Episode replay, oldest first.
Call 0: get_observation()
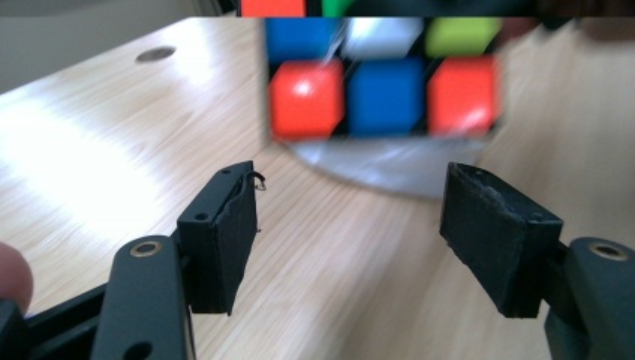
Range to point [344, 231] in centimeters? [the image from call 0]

17.6 cm

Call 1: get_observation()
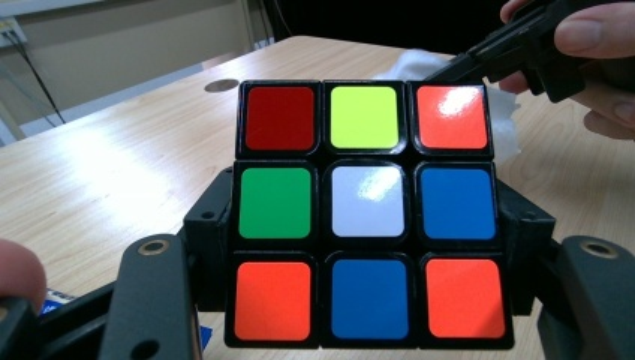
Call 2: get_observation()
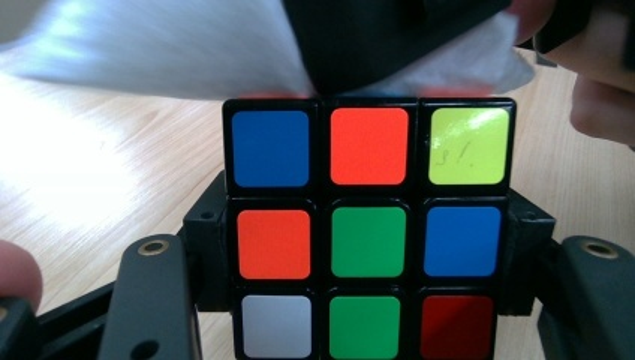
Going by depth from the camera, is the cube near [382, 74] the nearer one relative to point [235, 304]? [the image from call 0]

Yes

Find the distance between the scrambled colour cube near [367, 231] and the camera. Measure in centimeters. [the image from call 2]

6.9 cm

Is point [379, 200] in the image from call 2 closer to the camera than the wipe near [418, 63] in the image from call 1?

Yes

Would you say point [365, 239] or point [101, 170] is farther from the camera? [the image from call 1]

Point [101, 170]

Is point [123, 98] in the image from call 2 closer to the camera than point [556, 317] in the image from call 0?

No

